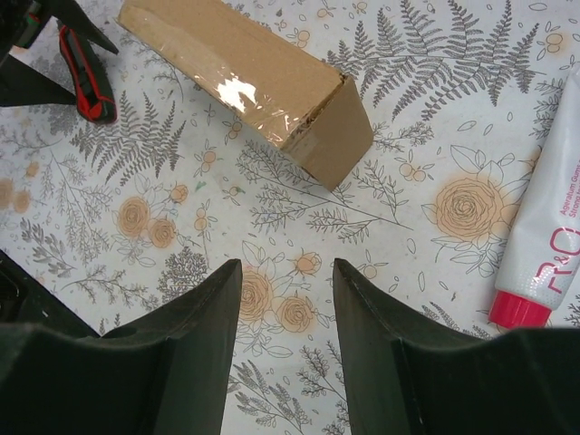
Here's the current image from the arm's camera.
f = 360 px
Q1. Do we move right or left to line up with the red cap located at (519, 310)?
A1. Right

